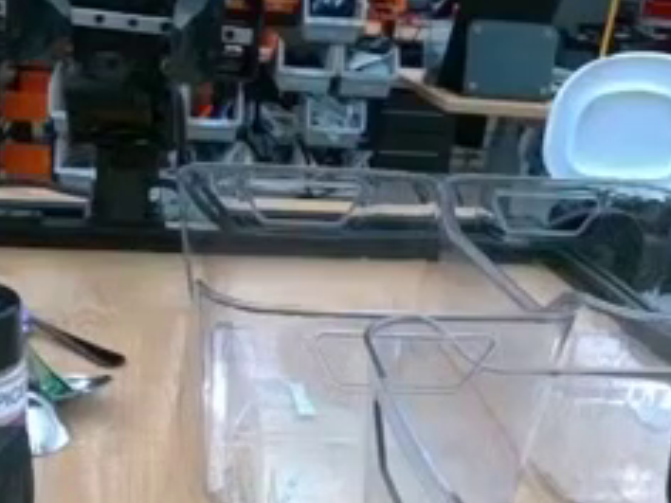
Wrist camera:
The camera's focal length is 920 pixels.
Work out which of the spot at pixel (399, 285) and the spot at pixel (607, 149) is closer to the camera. the spot at pixel (399, 285)
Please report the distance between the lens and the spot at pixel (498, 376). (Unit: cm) approx. 39.4 cm
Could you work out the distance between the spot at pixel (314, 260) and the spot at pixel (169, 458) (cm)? approx. 36.7 cm
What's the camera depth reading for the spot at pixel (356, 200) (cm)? approx. 88.8 cm
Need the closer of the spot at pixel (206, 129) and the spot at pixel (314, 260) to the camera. the spot at pixel (314, 260)
